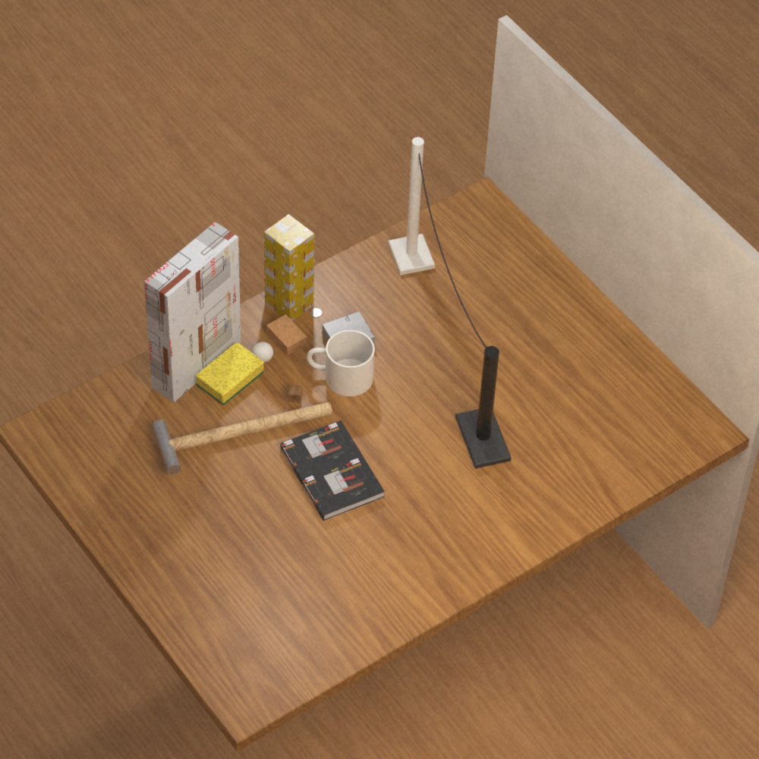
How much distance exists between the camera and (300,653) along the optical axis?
4247mm

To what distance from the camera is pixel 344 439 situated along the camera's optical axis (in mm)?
4523

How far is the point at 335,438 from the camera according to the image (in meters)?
4.524

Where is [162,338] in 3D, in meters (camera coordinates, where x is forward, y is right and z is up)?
(4.457, -0.400, 0.075)

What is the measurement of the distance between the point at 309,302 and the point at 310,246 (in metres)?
0.162

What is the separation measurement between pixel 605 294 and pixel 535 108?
0.397m

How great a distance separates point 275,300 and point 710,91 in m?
1.797

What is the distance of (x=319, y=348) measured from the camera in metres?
4.581

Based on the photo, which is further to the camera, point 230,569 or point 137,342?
point 137,342

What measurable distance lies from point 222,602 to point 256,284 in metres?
1.455

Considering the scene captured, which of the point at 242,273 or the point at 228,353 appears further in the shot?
the point at 242,273

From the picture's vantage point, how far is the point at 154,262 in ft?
18.564

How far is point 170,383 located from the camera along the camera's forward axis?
14.913 ft

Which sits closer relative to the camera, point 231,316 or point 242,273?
point 231,316

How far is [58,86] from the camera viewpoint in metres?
6.013

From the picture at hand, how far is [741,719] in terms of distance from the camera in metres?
4.934

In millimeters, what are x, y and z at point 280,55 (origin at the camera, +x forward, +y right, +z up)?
(6105, -249, 817)
